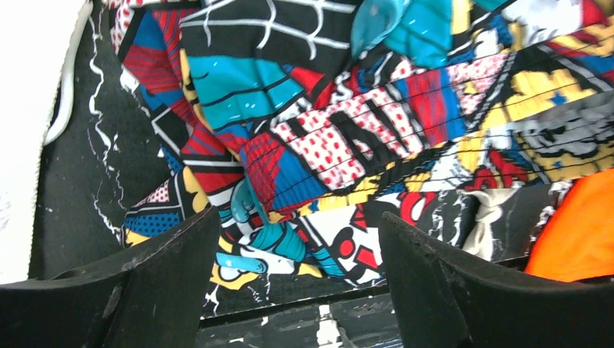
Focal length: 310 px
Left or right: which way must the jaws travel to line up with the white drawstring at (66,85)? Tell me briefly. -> Confirmed: left.
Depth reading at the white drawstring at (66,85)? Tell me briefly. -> It's roughly 17.2 cm from the lens.
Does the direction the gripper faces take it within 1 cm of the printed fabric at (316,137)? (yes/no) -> No
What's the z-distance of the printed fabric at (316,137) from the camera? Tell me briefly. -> It's roughly 15.0 cm from the lens.
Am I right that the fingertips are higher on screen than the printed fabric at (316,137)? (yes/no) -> No.
